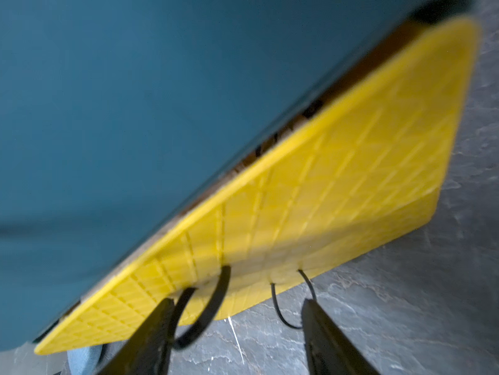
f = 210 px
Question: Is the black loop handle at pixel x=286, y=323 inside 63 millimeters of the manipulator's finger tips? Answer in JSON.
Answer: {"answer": false}

